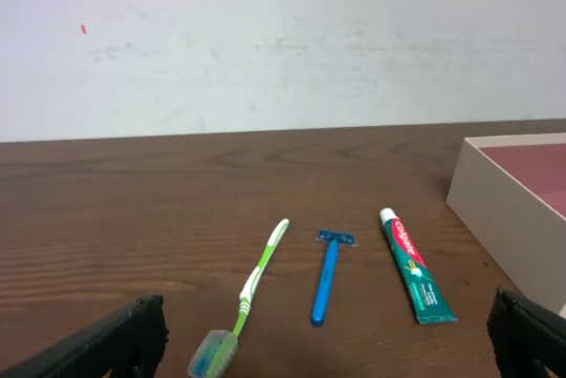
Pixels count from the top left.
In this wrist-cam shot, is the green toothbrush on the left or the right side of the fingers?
Left.
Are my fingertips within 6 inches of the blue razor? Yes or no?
No.
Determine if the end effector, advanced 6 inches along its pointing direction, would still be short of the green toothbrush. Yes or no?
No.
